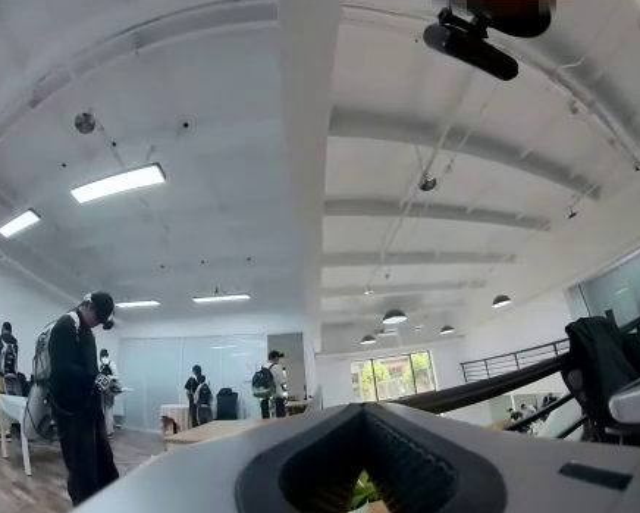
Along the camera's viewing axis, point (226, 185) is 10.7 feet out.
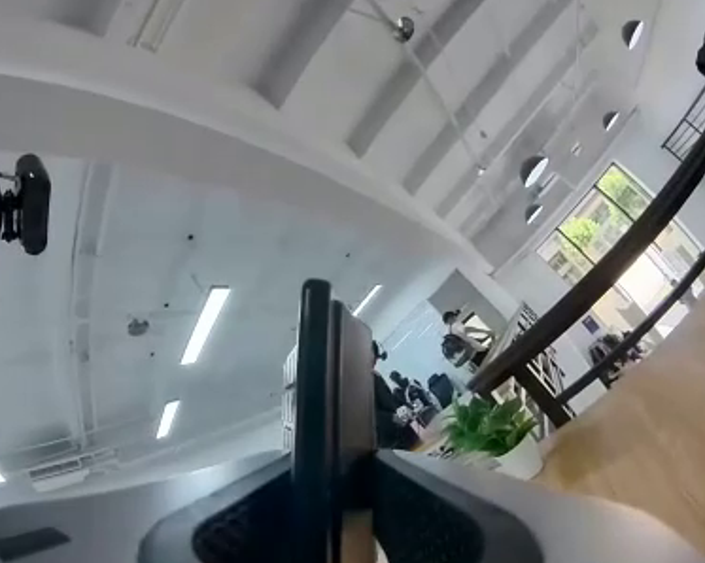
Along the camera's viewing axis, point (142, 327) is 7.1 feet out.
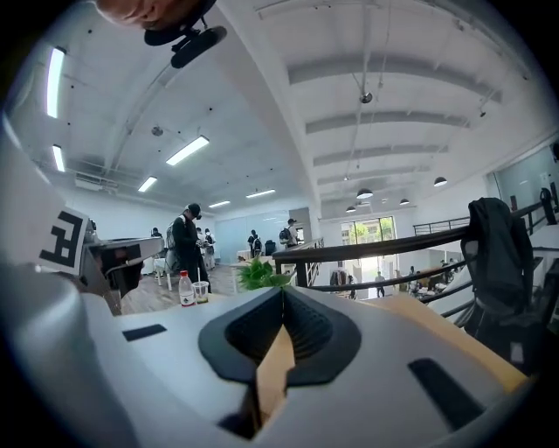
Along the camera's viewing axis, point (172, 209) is 15.7 feet out.
